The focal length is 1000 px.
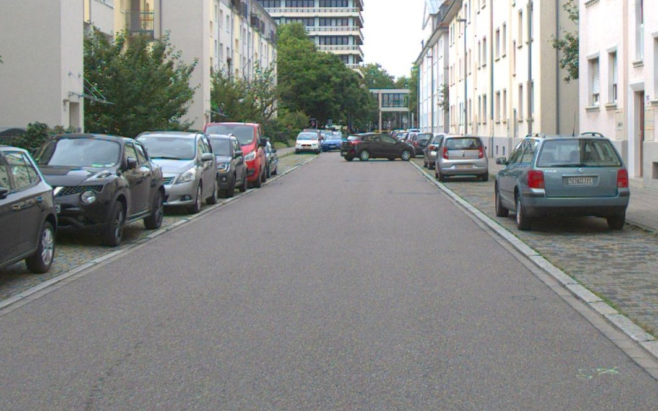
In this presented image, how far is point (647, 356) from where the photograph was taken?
273 inches

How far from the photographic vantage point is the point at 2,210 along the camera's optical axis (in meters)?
10.6

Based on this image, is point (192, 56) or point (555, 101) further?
point (192, 56)

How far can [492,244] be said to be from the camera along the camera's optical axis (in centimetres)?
1396

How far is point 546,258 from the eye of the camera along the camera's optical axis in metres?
12.3

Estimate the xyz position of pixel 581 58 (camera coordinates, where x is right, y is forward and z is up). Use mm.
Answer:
(7993, 30965, 4410)

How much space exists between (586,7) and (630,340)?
24.4 m

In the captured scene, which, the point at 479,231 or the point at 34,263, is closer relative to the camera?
the point at 34,263

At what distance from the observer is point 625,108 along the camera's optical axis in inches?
1018

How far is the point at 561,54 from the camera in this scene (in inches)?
1480

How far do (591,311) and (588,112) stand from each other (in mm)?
22588

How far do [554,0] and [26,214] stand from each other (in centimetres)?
2992

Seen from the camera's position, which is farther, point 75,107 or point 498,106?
point 498,106

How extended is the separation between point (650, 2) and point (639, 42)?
2167 millimetres

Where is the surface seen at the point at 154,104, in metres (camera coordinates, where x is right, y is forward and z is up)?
(-6.55, 38.01, 3.64)

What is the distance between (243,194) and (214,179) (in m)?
4.51

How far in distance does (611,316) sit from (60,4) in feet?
77.1

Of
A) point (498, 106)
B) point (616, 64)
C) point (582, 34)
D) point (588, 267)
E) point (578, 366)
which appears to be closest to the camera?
point (578, 366)

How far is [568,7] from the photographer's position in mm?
37467

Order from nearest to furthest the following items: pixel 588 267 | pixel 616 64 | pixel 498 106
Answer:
pixel 588 267
pixel 616 64
pixel 498 106

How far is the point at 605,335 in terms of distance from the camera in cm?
765

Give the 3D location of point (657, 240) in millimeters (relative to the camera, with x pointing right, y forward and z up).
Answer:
(4568, 13693, -472)

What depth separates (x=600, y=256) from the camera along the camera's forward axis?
1236 centimetres
